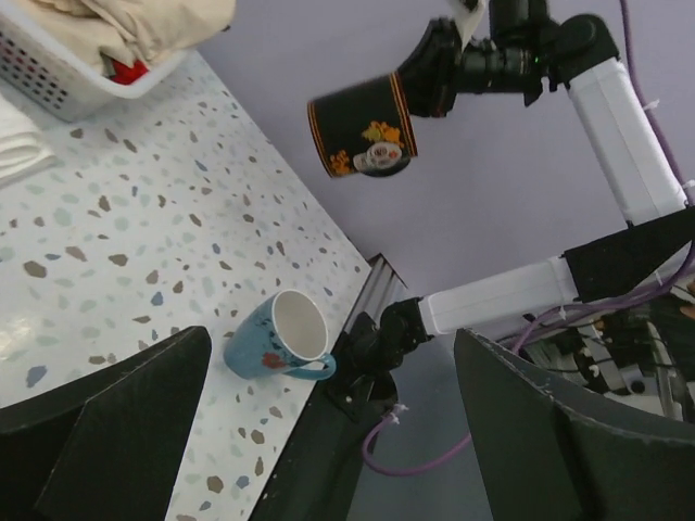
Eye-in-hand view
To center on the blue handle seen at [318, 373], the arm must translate left.
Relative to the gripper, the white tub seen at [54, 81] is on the left.
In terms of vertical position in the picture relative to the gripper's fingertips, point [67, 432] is further down.
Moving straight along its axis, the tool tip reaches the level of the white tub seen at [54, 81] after 334 mm.
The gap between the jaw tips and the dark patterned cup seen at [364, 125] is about 374 mm.
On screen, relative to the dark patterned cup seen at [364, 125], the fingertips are lower.
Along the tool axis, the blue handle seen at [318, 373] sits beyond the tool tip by 157 mm.
